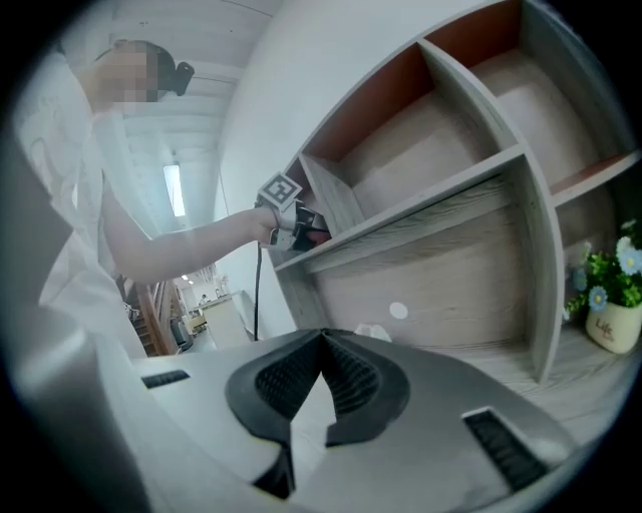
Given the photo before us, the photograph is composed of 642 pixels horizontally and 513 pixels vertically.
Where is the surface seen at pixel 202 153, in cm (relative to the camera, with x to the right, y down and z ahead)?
(-161.1, -134.4, 152.9)

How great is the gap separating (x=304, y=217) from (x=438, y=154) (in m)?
0.303

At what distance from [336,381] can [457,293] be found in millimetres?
327

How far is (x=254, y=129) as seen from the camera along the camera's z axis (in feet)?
2.334

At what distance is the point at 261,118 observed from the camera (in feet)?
2.081

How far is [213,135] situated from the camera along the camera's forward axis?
4.505 ft

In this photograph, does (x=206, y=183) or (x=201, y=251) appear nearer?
(x=201, y=251)

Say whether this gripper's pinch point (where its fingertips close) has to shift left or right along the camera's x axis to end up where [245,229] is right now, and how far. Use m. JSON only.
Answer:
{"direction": "left", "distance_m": 0.144}

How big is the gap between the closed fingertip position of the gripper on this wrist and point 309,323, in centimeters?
47.7

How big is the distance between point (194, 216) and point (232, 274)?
179.0 centimetres

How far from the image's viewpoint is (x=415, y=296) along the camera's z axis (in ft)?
1.066

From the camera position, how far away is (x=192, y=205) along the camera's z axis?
225.2 cm

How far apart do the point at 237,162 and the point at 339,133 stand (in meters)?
1.105

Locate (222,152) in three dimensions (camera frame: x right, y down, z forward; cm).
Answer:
(-110.9, -112.5, 134.9)

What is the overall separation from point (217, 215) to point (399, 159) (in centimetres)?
242.1

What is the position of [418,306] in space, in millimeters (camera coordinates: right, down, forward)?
(241, 132, 323)

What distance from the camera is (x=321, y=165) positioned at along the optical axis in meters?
0.337

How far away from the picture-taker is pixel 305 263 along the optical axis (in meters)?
0.584

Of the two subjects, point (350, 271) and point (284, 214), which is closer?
point (284, 214)

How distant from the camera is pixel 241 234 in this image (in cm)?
28.4

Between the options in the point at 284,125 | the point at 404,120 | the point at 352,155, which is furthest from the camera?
the point at 284,125

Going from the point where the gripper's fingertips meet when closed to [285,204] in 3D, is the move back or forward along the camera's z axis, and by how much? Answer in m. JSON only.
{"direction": "forward", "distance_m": 0.174}

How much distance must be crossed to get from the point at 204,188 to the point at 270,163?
2324 mm

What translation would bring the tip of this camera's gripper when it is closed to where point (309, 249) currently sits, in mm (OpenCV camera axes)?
(-20, -59, 253)

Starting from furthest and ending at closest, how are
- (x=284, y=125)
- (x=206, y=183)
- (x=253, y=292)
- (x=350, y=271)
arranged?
(x=206, y=183), (x=253, y=292), (x=284, y=125), (x=350, y=271)

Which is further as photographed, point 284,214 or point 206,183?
point 206,183

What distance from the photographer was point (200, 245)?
25.5 centimetres
